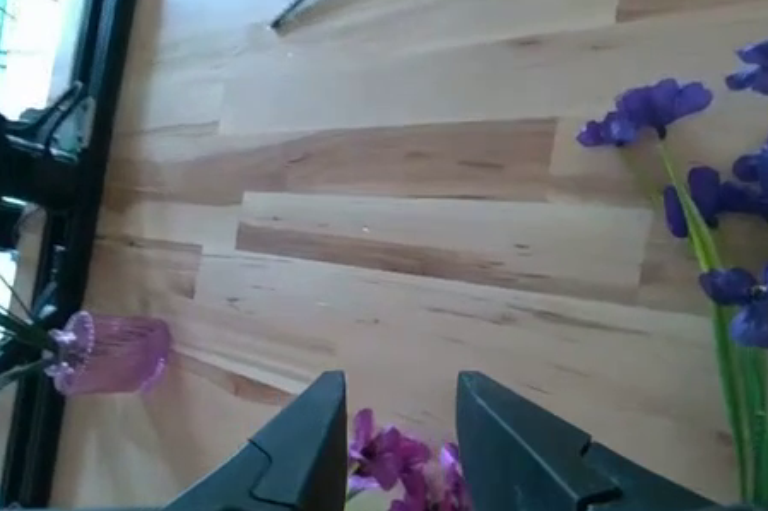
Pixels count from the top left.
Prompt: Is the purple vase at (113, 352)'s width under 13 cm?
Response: Yes.

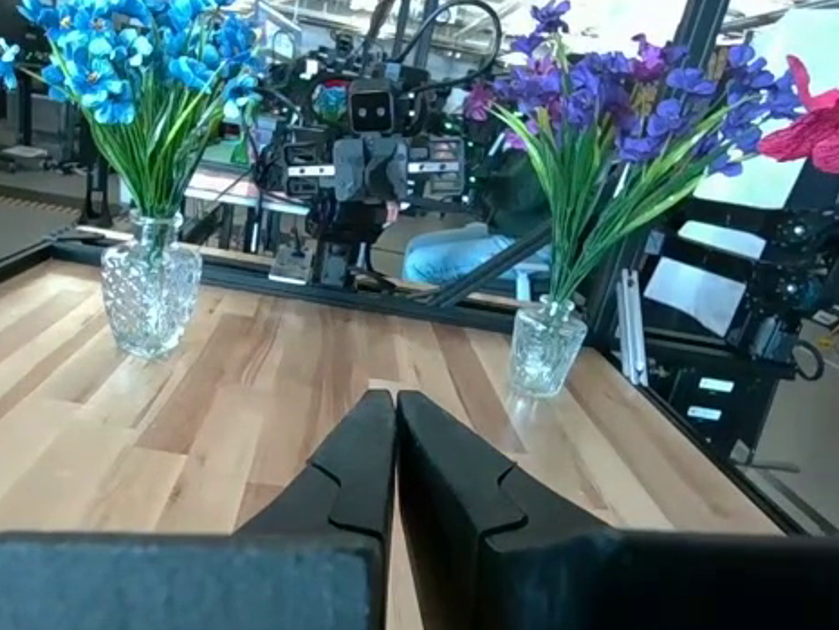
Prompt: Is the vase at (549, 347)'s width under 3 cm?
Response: No.

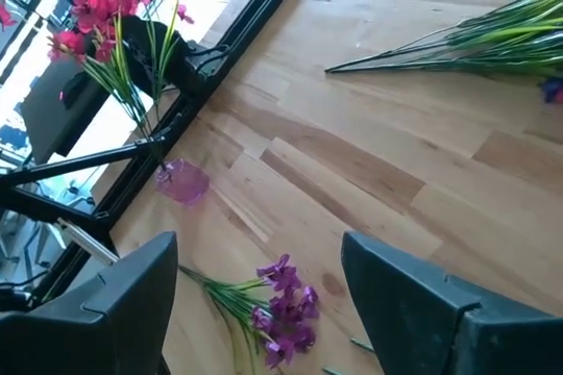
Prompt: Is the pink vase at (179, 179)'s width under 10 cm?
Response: Yes.

